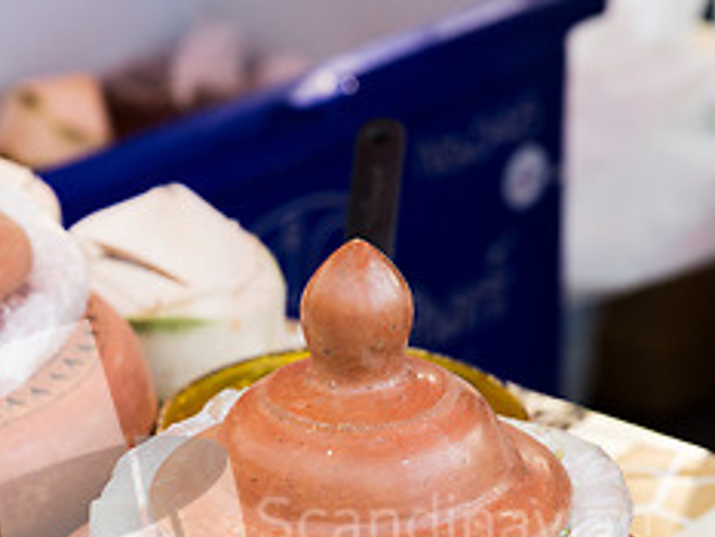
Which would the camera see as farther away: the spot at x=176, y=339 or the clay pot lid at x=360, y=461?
The spot at x=176, y=339.
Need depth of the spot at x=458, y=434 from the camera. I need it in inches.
43.5 in.
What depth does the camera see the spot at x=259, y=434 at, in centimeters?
110.9 cm.
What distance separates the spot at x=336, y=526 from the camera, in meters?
1.088 m.
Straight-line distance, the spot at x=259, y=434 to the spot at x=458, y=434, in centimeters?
8.3 cm.
